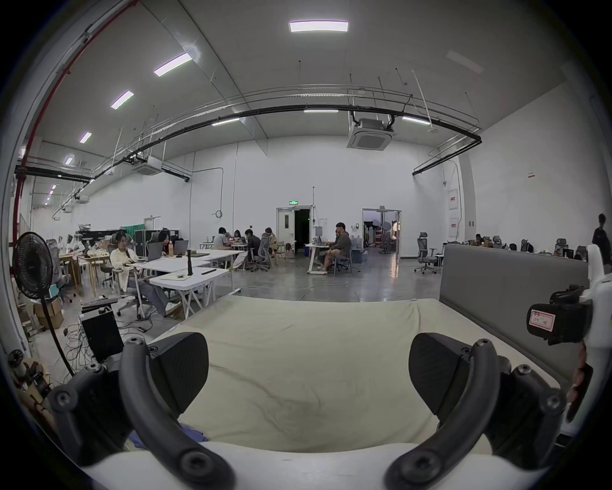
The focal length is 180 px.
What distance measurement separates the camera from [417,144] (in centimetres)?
659.8

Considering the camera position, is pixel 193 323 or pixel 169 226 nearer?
pixel 193 323

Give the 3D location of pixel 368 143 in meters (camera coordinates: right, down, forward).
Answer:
(1.532, -2.503, 3.852)

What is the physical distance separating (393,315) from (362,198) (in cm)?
662.5

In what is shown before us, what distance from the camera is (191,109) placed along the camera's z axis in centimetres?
379.8

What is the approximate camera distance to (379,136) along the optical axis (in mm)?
3442

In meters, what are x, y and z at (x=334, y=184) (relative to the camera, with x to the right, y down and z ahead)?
(1.158, -2.515, 7.126)

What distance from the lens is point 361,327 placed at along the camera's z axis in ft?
3.370

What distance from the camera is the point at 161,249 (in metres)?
1.914

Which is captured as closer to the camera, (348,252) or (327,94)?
(327,94)

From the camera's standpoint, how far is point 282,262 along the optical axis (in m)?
6.385

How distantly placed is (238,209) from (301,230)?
114.68 inches

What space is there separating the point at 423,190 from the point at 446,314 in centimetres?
768.7

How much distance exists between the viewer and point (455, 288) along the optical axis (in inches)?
43.54

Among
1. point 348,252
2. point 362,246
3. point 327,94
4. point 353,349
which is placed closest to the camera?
point 353,349

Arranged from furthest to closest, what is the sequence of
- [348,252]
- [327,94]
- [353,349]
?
1. [348,252]
2. [327,94]
3. [353,349]

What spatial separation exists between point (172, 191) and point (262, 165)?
5.156 meters

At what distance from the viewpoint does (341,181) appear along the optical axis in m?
7.100

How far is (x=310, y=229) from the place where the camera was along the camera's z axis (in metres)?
7.288

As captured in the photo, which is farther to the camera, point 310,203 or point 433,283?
point 310,203

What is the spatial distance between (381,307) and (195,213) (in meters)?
8.836

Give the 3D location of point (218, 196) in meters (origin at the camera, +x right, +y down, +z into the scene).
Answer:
(-3.996, -2.238, 7.468)

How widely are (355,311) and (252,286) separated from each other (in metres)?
2.699
